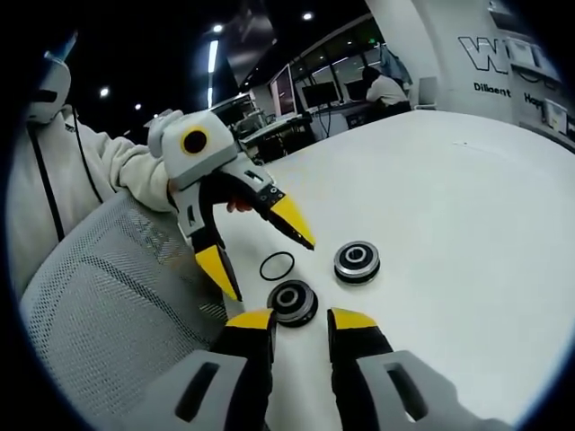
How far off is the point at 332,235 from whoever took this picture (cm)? 22.7 centimeters
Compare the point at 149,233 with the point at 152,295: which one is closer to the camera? the point at 152,295
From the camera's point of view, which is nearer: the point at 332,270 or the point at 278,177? the point at 332,270
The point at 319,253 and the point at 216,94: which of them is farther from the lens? the point at 216,94
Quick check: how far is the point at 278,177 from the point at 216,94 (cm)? 511.4 centimeters
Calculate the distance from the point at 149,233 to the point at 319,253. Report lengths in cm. 23.3 centimeters
